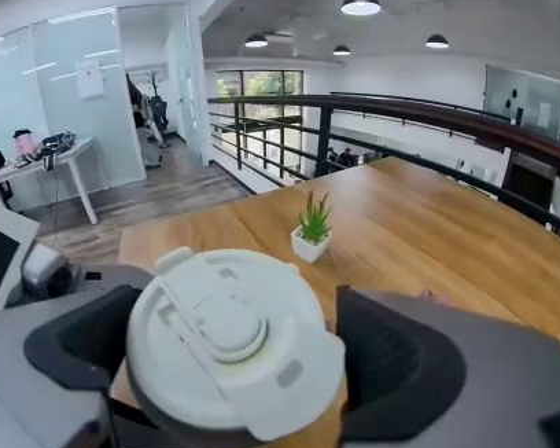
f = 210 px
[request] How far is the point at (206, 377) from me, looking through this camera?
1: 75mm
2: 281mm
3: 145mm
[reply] 1
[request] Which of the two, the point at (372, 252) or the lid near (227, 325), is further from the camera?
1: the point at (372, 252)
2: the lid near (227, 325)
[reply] 1
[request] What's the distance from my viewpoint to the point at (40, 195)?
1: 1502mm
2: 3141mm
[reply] 1
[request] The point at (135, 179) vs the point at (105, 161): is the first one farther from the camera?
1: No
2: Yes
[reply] 2
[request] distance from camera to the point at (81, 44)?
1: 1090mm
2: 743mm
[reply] 1
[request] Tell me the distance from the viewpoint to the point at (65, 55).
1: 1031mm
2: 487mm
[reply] 1
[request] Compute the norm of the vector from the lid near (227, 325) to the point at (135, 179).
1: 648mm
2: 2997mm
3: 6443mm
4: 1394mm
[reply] 2
